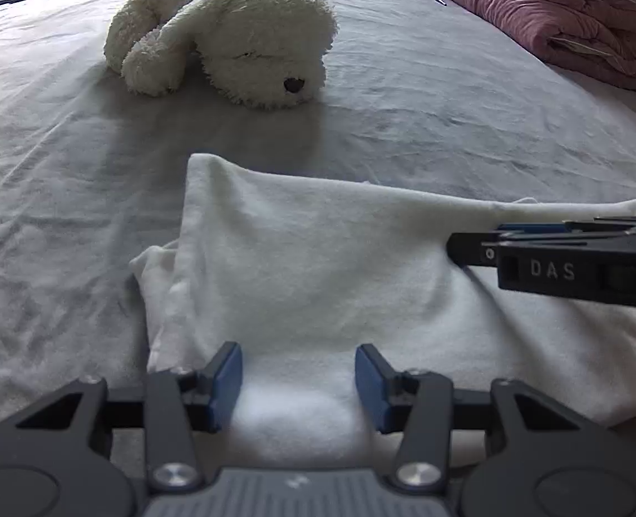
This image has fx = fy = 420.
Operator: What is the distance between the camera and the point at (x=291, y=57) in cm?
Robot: 33.8 centimetres
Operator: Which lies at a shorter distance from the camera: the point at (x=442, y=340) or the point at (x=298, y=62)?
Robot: the point at (x=442, y=340)
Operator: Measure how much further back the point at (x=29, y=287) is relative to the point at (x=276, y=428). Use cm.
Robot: 4.7 centimetres
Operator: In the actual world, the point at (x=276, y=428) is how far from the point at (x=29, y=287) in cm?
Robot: 15.5 centimetres
